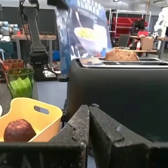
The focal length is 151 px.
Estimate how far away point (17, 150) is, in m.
0.034
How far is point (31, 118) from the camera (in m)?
0.355
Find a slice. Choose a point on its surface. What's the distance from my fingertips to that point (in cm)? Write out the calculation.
Where the fingertips would meet: at (86, 110), depth ≈ 10.9 cm
Slice: at (122, 54), depth ≈ 34.4 cm
Ahead = object depth - fingertip depth = 34.4 - 10.9 = 23.5 cm
Right of the fingertips ≈ 10.5 cm
Down from the fingertips ≈ -8.9 cm
Straight-line distance = sqrt(ahead^2 + right^2 + down^2) = sqrt(23.5^2 + 10.5^2 + (-8.9)^2) = 27.2 cm
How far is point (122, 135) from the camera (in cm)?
6.1
